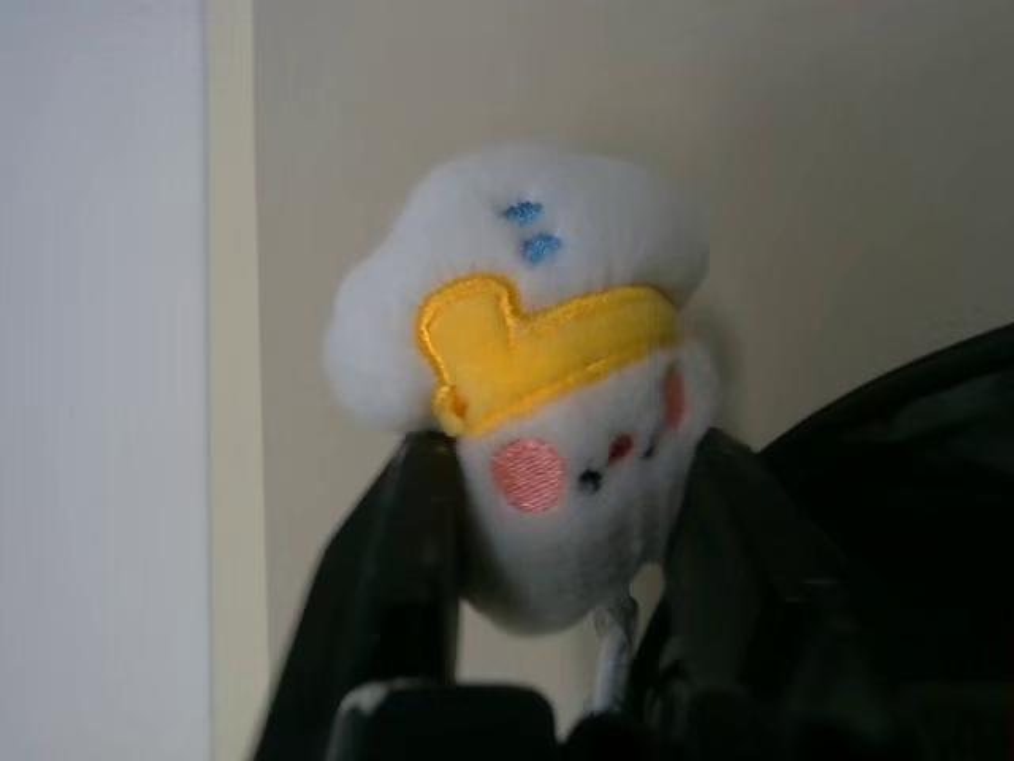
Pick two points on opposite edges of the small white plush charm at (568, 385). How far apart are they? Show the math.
Physical span: about 5.9 cm
Edges: (431, 174), (666, 536)
Span in pixels = sqrt((666 - 431)^2 + (536 - 174)^2) = 432 px
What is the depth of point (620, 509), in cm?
7.7
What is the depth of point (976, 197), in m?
0.083
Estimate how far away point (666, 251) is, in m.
0.082
